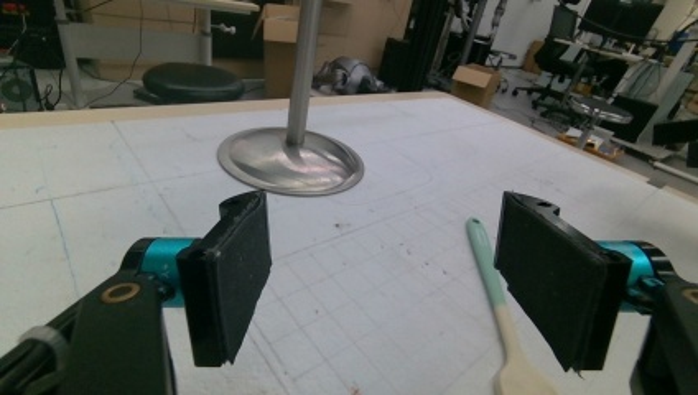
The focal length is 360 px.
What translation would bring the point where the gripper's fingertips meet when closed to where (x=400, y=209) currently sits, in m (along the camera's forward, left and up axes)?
(0.211, -0.038, -0.006)

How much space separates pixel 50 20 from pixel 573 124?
4.045 m

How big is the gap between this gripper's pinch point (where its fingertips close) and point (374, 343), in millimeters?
113

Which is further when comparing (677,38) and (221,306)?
(677,38)

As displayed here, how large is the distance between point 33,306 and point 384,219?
0.756ft

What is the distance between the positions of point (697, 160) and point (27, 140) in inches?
22.75

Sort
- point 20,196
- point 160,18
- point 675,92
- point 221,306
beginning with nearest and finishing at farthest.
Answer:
point 221,306
point 20,196
point 160,18
point 675,92

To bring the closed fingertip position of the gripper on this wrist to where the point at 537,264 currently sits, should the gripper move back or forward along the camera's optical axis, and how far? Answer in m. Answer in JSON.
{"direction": "back", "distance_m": 0.027}

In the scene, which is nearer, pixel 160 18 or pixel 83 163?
pixel 83 163

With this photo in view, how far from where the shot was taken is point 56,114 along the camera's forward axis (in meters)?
0.354

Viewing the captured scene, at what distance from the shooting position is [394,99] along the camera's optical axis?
2.079ft

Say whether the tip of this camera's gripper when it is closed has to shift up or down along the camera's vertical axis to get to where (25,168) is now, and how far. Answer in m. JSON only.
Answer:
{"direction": "up", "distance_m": 0.028}

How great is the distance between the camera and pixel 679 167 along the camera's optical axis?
2909 mm

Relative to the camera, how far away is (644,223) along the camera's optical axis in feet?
1.305

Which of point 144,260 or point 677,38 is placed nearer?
point 144,260

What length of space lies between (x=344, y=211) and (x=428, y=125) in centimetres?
29.6

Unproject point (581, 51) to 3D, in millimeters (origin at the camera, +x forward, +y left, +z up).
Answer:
(3642, -2417, 1489)

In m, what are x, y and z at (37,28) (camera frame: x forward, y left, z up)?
(1.761, 1.542, 0.832)

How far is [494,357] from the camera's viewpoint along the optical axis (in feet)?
0.670

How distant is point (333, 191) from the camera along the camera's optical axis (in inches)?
12.74

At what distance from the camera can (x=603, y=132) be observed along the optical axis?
283.7cm

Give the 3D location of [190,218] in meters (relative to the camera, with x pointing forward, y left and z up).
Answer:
(0.258, 0.114, -0.016)

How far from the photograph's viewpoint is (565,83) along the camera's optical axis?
409.7cm

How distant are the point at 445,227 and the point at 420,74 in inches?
89.93

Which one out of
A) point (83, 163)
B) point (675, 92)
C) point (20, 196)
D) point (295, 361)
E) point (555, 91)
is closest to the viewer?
point (295, 361)

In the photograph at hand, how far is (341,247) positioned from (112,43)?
1.825 metres

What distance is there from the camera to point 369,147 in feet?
1.410
